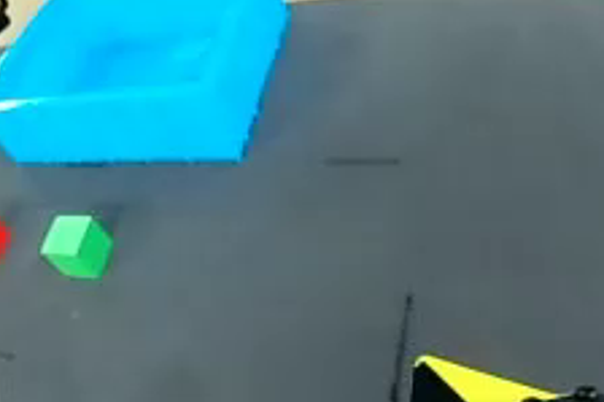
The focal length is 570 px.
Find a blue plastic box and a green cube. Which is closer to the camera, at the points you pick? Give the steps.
Blue plastic box: pixel (141, 66), depth ≈ 50.2 cm
Green cube: pixel (76, 244), depth ≈ 35.1 cm
Compare the depths: 35.1 < 50.2
Answer: green cube
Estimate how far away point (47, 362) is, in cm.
33.4
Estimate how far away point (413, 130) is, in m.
0.346
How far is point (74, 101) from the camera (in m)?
0.379
